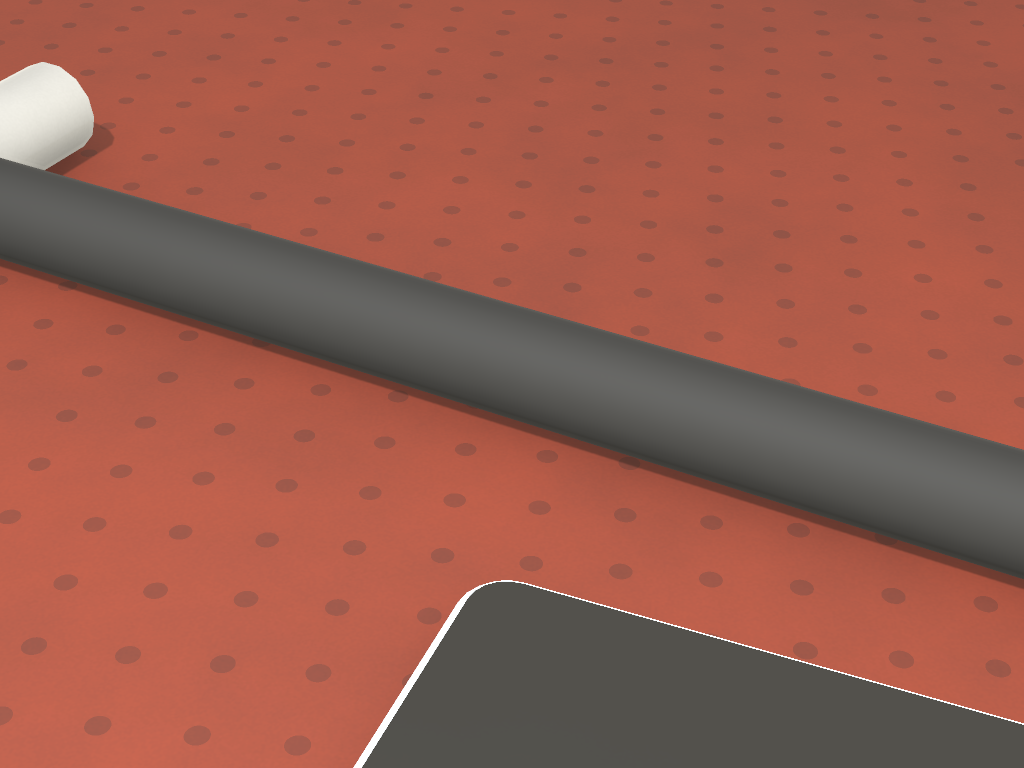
nearer to lens (the point at (668, 635) / the point at (504, 425)):
The point at (668, 635)
far object the point at (26, 153) vs the point at (935, 525):
The point at (26, 153)
distant one of the point at (521, 290), the point at (952, 539):
The point at (521, 290)
